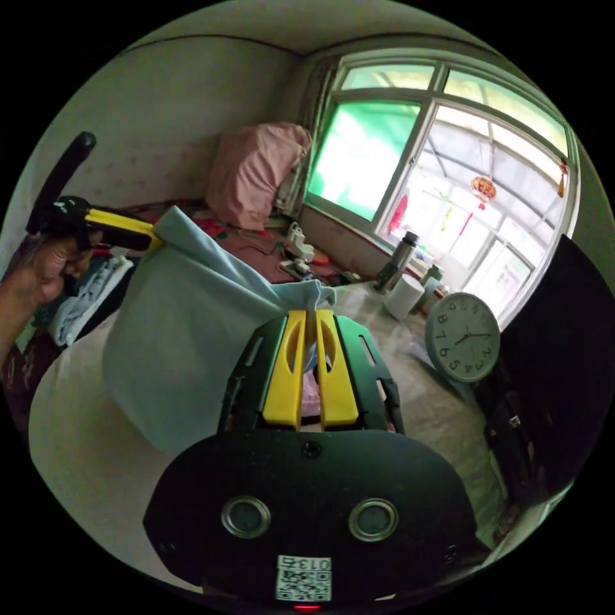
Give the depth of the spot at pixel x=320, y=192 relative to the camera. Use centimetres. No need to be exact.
144 cm
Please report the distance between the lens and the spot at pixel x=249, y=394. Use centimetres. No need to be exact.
7 cm
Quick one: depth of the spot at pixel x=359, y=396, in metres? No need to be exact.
0.06 m
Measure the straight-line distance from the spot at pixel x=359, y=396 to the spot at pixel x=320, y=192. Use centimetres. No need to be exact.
180 cm
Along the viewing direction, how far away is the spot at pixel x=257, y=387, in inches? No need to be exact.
3 in
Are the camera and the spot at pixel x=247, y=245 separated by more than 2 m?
no
